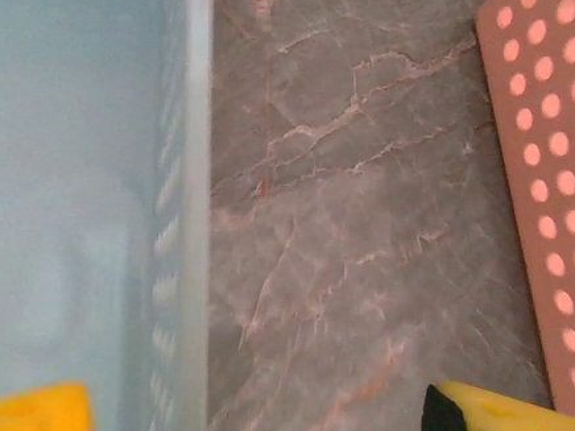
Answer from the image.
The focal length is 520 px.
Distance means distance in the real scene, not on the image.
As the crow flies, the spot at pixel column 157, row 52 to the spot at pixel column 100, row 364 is 11.9cm.
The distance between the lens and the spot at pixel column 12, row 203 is 17.6cm.
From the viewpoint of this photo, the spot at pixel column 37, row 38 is 18.7cm away.
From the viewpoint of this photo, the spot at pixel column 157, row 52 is 19.9cm away.
